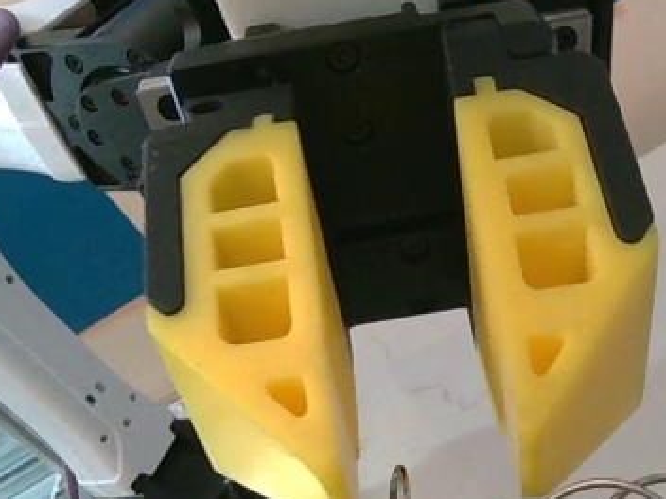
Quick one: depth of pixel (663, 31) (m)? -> The camera is 0.748 m from pixel (663, 31).
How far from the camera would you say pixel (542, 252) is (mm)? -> The depth is 108 mm.
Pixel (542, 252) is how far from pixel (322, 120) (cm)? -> Straight line: 5.7 cm.
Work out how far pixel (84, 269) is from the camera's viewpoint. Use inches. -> The camera is 31.5 in from pixel (84, 269).
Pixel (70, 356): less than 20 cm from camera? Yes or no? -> No
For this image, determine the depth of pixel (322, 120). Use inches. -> Looks like 5.8 in.
